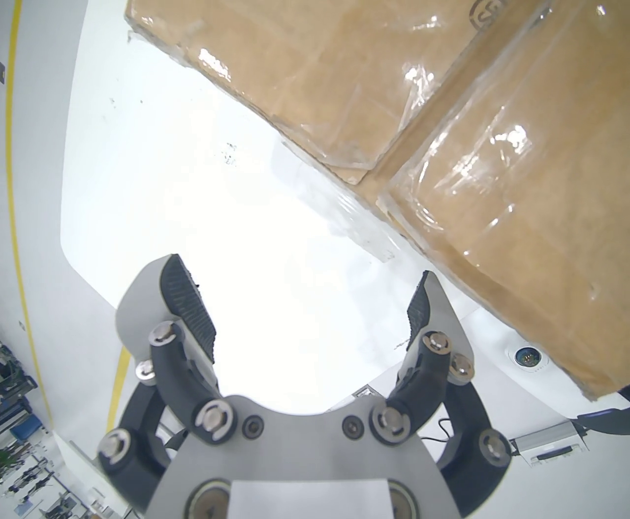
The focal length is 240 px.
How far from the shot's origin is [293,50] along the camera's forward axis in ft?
0.231

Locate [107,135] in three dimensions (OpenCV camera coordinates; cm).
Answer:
(-27.8, -17.5, 30.9)

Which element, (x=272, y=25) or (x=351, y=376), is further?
(x=351, y=376)

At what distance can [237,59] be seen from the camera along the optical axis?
0.077 metres

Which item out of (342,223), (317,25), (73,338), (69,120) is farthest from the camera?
(73,338)

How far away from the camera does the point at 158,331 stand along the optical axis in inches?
3.02

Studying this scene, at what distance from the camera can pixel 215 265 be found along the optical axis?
1.087ft

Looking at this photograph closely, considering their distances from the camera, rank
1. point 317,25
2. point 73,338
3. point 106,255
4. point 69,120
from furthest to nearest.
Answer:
1. point 73,338
2. point 106,255
3. point 69,120
4. point 317,25

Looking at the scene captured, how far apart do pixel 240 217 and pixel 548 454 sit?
4.869ft

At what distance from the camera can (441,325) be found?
0.089 m

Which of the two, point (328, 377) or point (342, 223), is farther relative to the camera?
point (328, 377)

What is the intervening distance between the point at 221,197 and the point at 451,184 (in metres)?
0.273

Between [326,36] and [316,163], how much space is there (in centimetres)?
3.6

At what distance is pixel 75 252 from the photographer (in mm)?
439

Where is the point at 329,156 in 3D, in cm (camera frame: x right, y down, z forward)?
(0.8, -3.5, 7.9)

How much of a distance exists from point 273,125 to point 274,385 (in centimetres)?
39.6

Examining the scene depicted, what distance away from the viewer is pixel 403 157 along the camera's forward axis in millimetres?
72

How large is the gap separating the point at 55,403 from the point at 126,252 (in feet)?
15.904

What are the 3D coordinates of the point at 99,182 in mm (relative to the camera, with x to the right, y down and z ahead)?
(-320, -123, 346)

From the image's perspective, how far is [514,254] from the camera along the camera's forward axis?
2.67 inches

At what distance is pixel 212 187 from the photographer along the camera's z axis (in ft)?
0.944

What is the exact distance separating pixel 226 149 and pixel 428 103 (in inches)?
9.82

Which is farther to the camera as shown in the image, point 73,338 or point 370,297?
point 73,338
